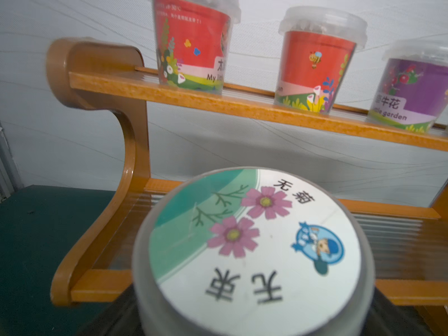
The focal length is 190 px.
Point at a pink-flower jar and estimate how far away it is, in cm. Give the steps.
Pixel: (250, 247)
Edges: (133, 251), (370, 251)
Apparent span = 370 - 133 = 237 px
Actual span ≈ 8.1 cm
Distance = focal length · actual span / apparent span = 190 · 8.1 / 237 = 6.5 cm
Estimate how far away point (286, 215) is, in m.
0.08
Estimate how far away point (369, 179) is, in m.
0.57
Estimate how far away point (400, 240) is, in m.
0.25
